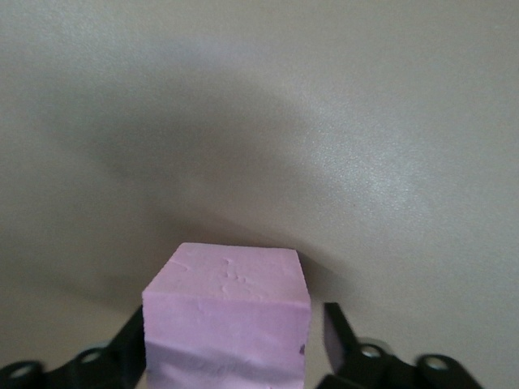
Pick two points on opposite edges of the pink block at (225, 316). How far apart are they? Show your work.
True size ≈ 6.0 cm
Edges: (143, 316), (310, 316)
Size in the image = 310 − 143 = 167 px
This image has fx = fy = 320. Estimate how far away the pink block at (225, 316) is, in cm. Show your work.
Depth = focal length × true size ÷ size in the image = 320 × 6.0 ÷ 167 = 11.5 cm
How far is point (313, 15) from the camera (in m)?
0.149
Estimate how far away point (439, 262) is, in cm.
16.7
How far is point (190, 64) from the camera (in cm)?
15.4
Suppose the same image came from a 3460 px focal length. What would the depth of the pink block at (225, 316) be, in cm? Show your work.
Depth = focal length × true size ÷ size in the image = 3460 × 6.0 ÷ 167 = 124.3 cm
